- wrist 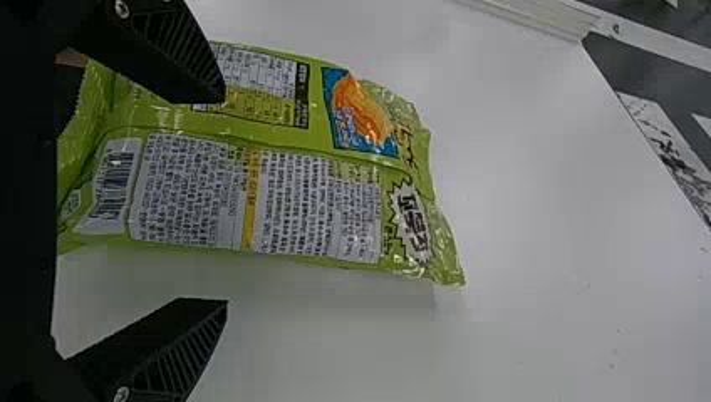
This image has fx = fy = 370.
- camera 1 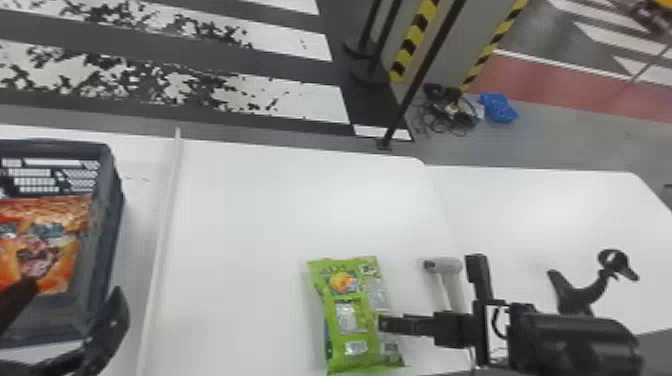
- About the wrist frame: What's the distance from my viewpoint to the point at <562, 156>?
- 0.39 metres
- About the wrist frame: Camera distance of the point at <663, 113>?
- 2.51 metres
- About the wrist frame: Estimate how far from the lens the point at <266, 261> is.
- 0.22 metres
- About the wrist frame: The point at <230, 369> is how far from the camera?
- 0.19 metres
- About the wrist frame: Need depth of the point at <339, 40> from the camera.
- 0.39 metres
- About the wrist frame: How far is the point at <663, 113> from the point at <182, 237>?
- 3.25 metres
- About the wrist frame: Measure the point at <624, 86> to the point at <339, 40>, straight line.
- 2.96 metres
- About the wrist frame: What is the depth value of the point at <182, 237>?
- 0.19 metres
